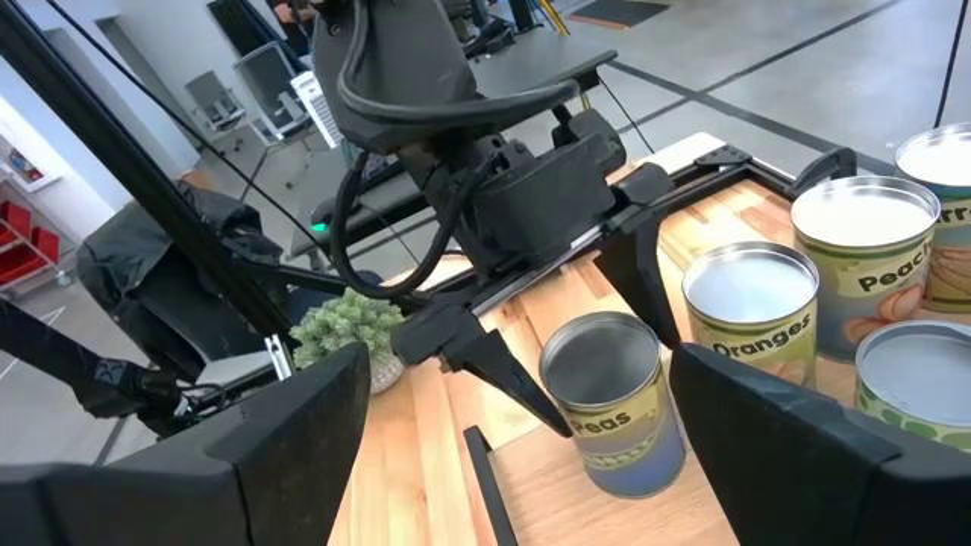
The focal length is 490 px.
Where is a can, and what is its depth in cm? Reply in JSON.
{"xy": [601, 372], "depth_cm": 27.0}
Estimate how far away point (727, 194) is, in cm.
70.9
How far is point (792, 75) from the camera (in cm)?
250.2
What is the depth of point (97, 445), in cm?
251.5
